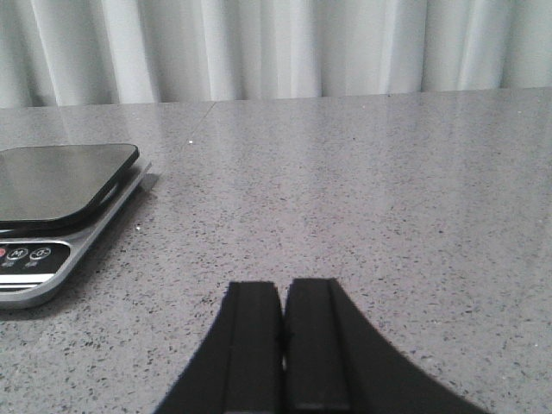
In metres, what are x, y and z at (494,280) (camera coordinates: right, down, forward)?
(0.131, 0.049, 0.253)

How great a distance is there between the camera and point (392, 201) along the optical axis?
347 millimetres

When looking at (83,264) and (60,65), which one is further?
(60,65)

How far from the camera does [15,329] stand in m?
0.239

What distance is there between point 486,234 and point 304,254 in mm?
128

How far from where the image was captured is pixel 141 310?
0.246 metres

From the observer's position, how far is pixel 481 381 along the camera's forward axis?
0.192m

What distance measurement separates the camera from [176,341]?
224 millimetres

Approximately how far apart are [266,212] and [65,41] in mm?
528

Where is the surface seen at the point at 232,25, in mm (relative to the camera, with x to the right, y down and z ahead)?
(-62, -261, 649)

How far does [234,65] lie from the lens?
677 millimetres

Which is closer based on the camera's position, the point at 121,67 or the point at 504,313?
the point at 504,313

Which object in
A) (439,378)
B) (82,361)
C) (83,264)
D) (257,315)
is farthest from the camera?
(83,264)

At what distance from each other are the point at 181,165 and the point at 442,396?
1.323ft

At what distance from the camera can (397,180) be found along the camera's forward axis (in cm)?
38.2

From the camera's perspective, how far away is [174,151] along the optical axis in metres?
0.482

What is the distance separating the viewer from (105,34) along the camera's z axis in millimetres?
691

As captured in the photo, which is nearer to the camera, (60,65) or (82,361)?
(82,361)

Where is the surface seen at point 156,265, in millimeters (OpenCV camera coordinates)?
(-78, 46, 286)

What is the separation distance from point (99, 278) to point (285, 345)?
223mm

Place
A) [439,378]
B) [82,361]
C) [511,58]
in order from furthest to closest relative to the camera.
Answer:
[511,58] > [82,361] > [439,378]

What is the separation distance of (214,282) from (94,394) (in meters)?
0.090

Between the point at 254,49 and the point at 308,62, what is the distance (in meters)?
0.091
